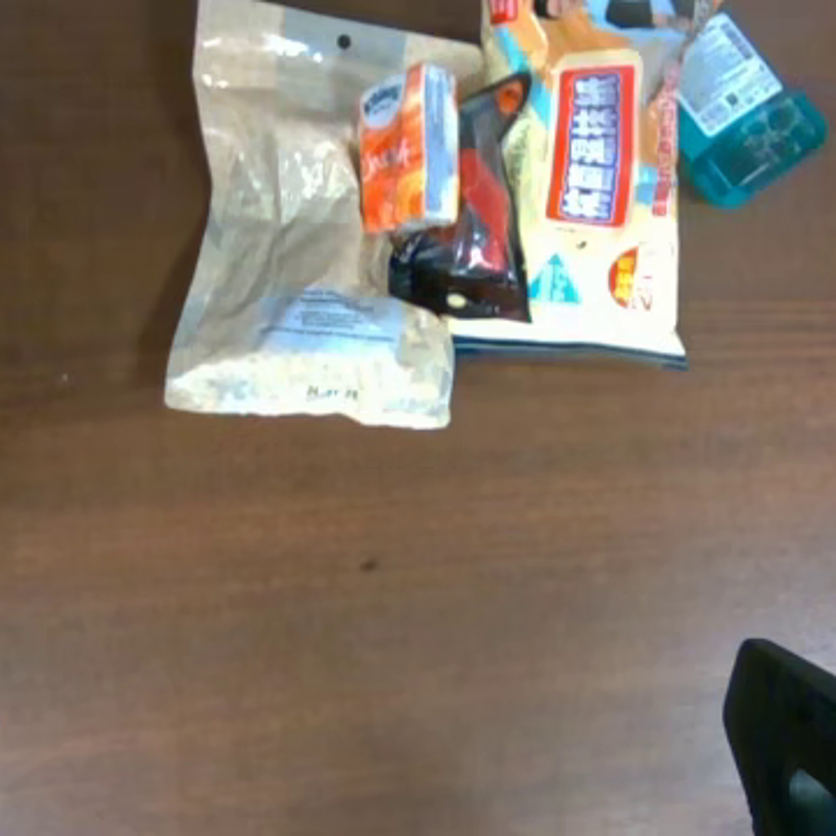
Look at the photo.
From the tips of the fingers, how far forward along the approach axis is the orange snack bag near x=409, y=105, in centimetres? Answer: I'd say 32.5 centimetres.
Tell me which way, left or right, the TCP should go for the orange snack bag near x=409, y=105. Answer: Hmm, right.
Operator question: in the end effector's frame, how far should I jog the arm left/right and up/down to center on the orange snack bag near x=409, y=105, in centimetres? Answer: It's 2.3 centimetres to the right and 4.8 centimetres up in the gripper's frame.
